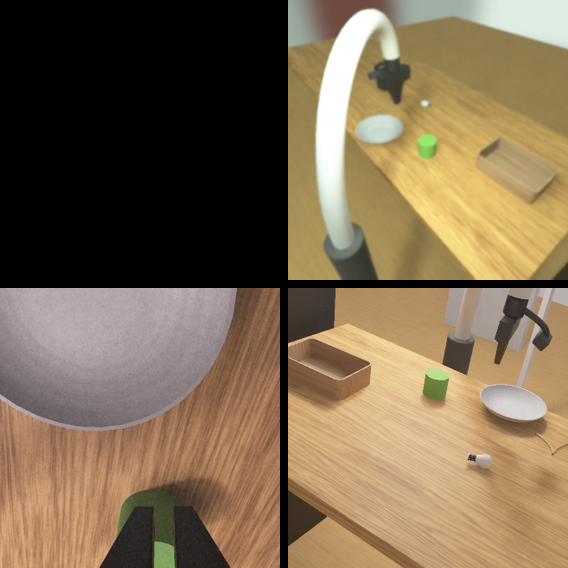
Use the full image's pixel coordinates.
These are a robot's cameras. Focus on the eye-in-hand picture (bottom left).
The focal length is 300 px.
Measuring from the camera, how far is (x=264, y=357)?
20.5 centimetres

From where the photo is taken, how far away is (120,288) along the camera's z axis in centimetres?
18.5

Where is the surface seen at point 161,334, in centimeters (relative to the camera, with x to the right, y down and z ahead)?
(1.4, -6.1, 19.5)

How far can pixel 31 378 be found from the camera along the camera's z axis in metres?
0.205

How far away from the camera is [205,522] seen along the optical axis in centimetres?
28.7

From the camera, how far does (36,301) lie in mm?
192

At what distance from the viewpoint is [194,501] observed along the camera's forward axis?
0.275 m

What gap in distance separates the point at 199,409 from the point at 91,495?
0.128 metres

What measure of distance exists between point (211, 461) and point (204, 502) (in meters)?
0.047

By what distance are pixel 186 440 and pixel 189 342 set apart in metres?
0.085

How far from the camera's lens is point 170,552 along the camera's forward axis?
0.227m

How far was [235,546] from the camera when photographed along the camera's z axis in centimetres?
30.3

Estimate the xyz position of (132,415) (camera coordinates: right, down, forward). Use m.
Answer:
(-0.005, -0.008, 0.202)

